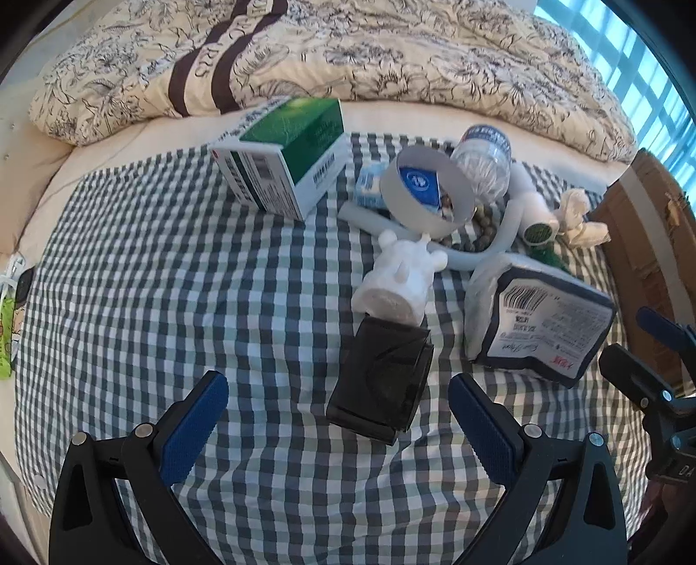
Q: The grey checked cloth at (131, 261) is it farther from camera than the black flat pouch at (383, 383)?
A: Yes.
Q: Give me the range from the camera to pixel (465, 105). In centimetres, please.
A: Its depth is about 29.0 cm.
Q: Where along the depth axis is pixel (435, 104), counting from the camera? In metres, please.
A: About 0.308 m.
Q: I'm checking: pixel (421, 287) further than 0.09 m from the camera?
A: Yes.
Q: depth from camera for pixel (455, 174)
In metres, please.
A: 0.204 m.
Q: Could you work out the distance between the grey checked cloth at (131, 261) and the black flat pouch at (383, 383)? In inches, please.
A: 10.0 in
